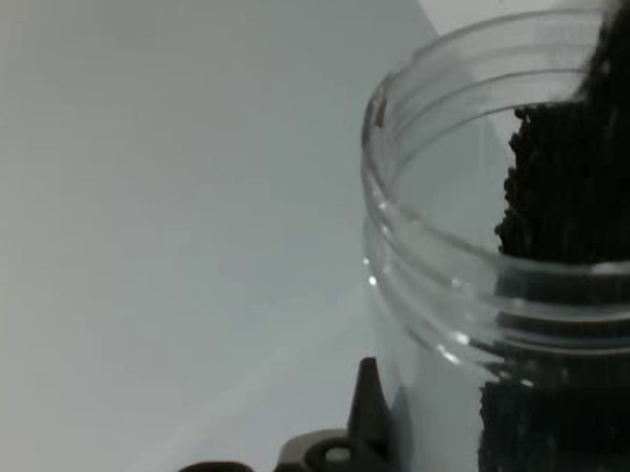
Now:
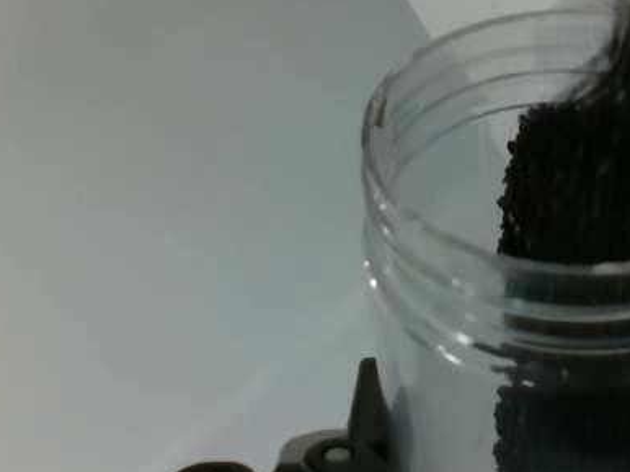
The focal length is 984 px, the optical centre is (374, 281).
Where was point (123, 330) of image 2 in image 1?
[123, 324]
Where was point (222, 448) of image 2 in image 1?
[220, 445]
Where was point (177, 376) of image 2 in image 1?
[177, 370]
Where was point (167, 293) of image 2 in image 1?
[168, 287]
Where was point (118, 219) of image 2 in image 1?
[120, 213]
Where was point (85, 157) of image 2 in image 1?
[88, 150]
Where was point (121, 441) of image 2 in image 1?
[120, 435]
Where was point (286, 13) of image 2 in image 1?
[290, 9]
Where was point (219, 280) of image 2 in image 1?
[220, 274]
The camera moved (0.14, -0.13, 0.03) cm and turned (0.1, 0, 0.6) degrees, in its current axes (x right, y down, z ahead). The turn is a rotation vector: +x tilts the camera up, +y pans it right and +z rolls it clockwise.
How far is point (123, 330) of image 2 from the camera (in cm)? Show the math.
In image 1: (123, 324)
Lens distortion: small
Corrected for the turn = (123, 324) rotated by (-0.1, 0, -0.6) degrees = (123, 328)
Disparity in y = 328 - 330 = -2 px, too small to triangulate
Depth ~ 87.5 cm
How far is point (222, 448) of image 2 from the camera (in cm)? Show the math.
In image 1: (220, 445)
Lens distortion: small
Corrected for the turn = (220, 445) rotated by (-0.1, 0, -0.6) degrees = (222, 448)
Disparity in x = 222 - 222 = 0 px, too small to triangulate
Depth ~ 95.1 cm
